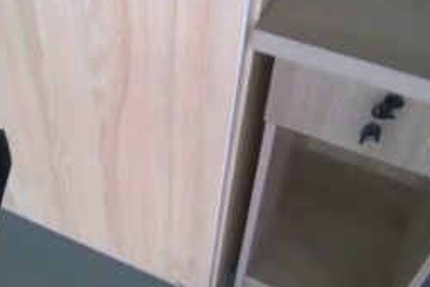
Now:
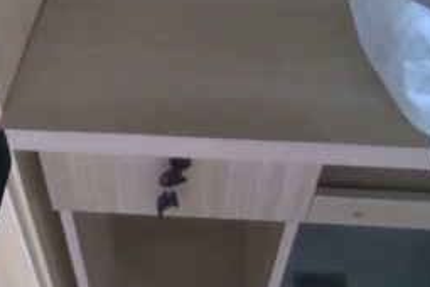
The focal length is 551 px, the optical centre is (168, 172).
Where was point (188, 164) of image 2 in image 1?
[400, 105]
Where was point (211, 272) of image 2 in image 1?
[361, 251]
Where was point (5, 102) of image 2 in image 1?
[263, 11]
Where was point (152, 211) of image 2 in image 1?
[351, 142]
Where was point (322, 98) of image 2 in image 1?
out of view
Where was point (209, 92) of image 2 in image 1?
out of view
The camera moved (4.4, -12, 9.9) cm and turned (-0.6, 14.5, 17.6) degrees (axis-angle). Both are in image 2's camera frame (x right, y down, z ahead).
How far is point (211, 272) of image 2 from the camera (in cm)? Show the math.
Match in image 1: (361, 251)
Lens distortion: small
With the camera's turn undone = (361, 251) rotated by (0.6, -14.5, -17.6) degrees = (229, 203)
Parallax in y = 203 - 272 = -69 px
Pixels from centre = 203 - 172 = 31 px
Depth = (focal length * move down - pixels from centre * move ahead) / parallax = (551 * (-12) - 31 * 9.9) / (-69) = (-6612 - 306.9) / (-69) = -6918.9 / (-69) = 100.3 cm
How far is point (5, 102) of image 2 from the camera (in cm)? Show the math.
Match in image 1: (263, 11)
Lens distortion: small
With the camera's turn undone = (263, 11) rotated by (0.6, -14.5, -17.6) degrees = (71, 5)
Parallax in y = 5 - 102 = -97 px
Pixels from centre = 5 - 172 = -167 px
Depth = (focal length * move down - pixels from centre * move ahead) / parallax = (551 * (-12) - (-167) * 9.9) / (-97) = (-6612 - (-1653.3)) / (-97) = -4958.7 / (-97) = 51.1 cm
